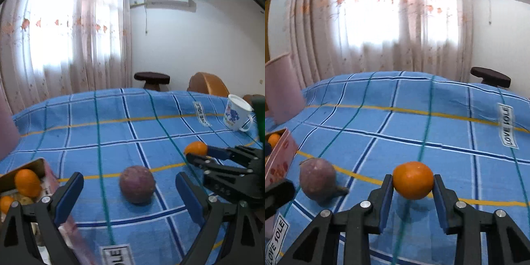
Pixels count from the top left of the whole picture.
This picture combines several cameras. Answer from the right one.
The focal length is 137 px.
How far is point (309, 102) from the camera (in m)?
0.36
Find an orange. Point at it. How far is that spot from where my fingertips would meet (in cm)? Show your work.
Where the fingertips would meet: pixel (412, 180), depth: about 12.9 cm
Orange: pixel (413, 180), depth: about 10.4 cm
Ahead = object depth - fingertip depth = 10.4 - 12.9 = -2.5 cm
Right of the fingertips: about 0.0 cm
Down from the fingertips: about -0.7 cm
Straight-line distance = sqrt(ahead^2 + right^2 + down^2) = sqrt((-2.5)^2 + 0.0^2 + (-0.7)^2) = 2.6 cm
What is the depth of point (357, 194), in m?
0.14
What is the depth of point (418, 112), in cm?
25.9
